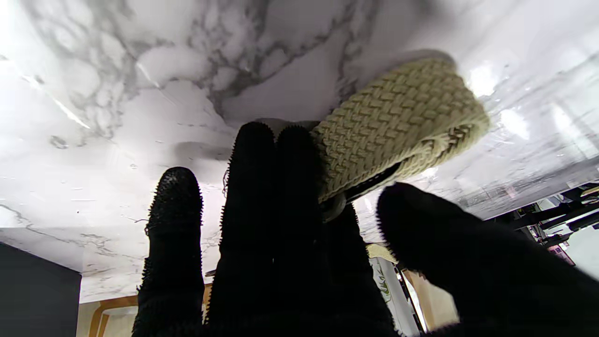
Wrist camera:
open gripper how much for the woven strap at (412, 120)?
I'd say 5.7 centimeters.
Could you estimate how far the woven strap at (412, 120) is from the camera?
The camera is 9.0 centimeters from the woven strap at (412, 120).
